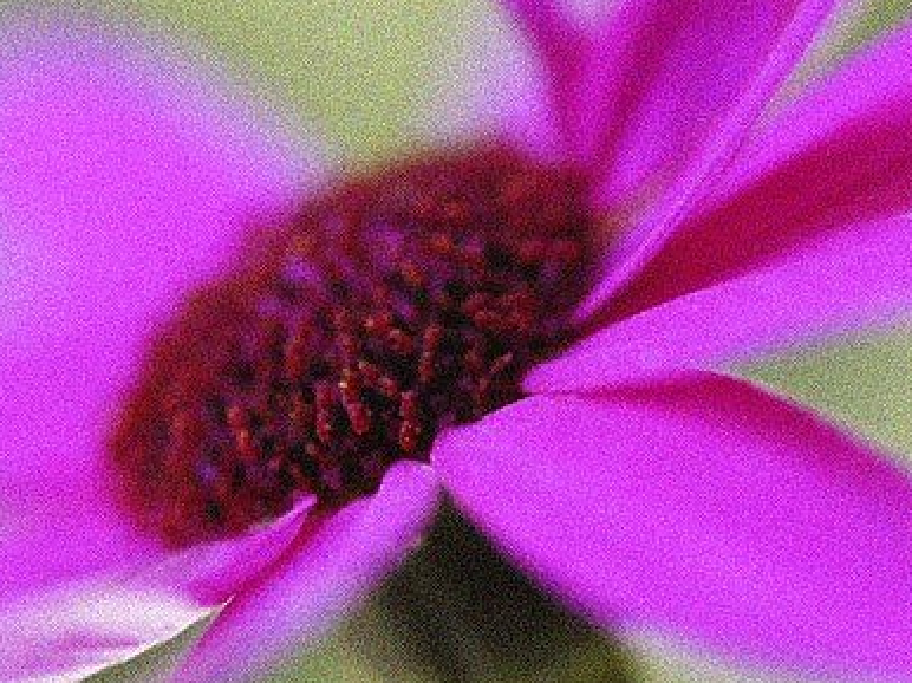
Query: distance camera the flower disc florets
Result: Estimated at 92 mm.
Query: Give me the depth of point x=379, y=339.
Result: 92 mm or so.
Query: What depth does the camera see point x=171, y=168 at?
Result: Its depth is about 116 mm.
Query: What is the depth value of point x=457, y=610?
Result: It's roughly 92 mm from the lens.
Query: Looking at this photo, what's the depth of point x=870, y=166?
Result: That's 81 mm.
